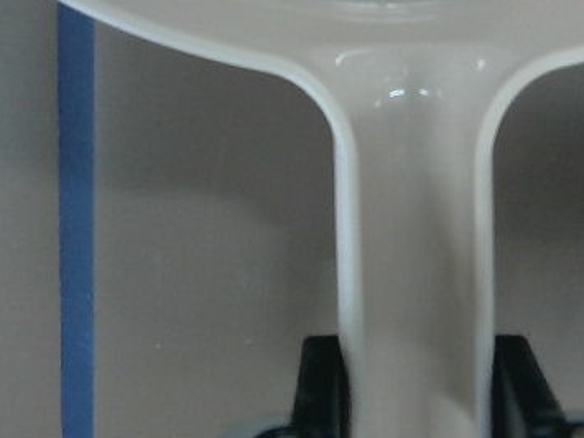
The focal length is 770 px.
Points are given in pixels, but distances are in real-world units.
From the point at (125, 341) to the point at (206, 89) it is 8.1 centimetres.
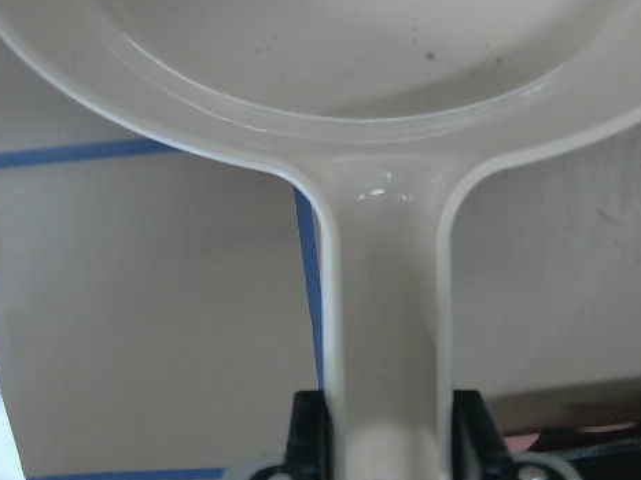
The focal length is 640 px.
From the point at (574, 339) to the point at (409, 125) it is 27.8 centimetres.
